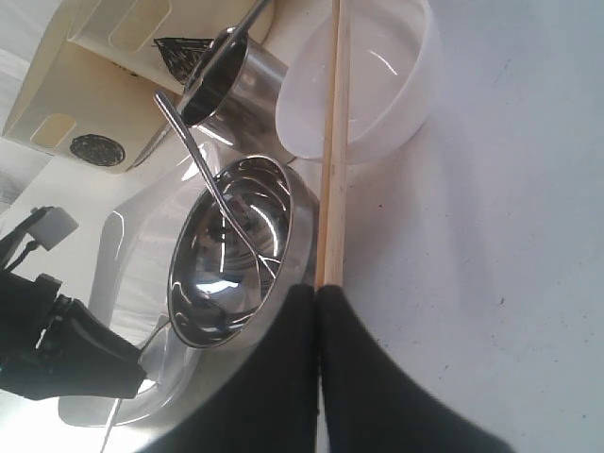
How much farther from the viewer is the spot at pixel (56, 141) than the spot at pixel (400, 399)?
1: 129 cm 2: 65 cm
2
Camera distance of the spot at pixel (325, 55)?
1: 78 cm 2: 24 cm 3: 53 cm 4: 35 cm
4
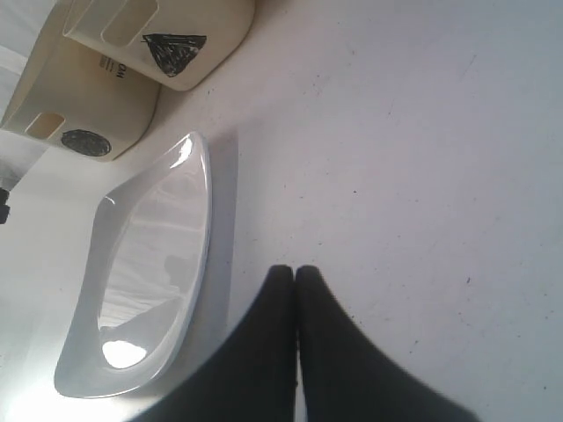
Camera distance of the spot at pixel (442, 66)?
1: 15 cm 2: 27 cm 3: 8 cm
2
